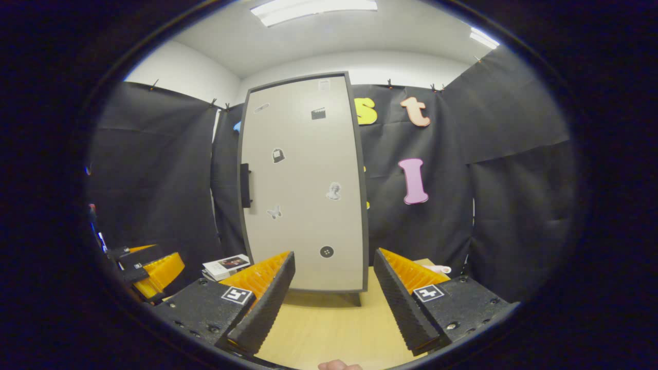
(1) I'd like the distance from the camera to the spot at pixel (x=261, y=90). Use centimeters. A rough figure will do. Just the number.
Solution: 49
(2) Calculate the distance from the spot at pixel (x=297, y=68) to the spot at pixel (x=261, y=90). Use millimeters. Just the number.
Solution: 1363
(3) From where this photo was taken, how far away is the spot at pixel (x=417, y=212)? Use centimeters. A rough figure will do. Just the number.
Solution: 96
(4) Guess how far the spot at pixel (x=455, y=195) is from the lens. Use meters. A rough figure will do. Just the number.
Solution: 0.88
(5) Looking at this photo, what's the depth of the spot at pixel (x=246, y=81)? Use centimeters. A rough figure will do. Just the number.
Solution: 146
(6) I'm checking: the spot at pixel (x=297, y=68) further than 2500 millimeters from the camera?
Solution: No.
